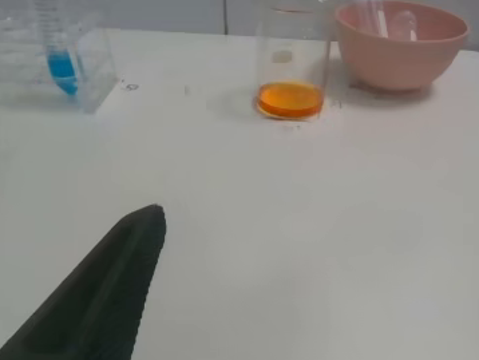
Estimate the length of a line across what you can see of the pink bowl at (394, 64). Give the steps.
Actual size ≈ 13.0 cm
Edge pixels: (339, 45), (463, 45)
Size in pixels = 463 - 339 = 124 px
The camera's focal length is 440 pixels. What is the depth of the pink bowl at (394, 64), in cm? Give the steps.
Depth = focal length · actual size / size in pixels = 440 · 13.0 / 124 = 46.1 cm
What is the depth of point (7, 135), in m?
0.406
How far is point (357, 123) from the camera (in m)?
0.454
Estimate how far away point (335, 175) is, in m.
0.383
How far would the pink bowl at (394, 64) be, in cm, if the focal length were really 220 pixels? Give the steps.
Depth = focal length · actual size / size in pixels = 220 · 13.0 / 124 = 23.1 cm
